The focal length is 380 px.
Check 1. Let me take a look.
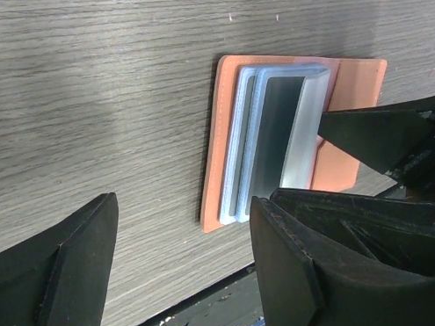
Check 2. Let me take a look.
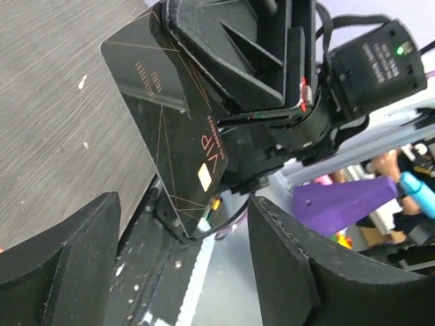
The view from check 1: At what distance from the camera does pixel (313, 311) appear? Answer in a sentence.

The depth is 77 millimeters.

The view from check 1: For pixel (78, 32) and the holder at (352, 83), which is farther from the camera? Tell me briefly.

Looks like the holder at (352, 83).

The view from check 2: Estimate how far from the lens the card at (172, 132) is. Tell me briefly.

Estimated at 151 millimeters.

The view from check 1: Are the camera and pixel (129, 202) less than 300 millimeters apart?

yes

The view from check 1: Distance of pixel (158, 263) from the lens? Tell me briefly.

Maybe 224 millimeters.

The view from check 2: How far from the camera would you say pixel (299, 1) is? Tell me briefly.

About 235 millimeters from the camera.

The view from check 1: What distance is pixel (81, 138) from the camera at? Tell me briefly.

164 millimeters, roughly.

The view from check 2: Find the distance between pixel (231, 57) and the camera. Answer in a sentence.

The depth is 178 millimeters.

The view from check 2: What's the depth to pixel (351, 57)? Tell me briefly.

Approximately 272 millimeters.

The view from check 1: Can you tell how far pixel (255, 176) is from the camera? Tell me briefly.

Depth: 232 millimeters.

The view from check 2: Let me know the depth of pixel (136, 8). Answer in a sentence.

Its depth is about 646 millimeters.

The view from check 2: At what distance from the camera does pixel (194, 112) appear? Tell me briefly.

Maybe 160 millimeters.

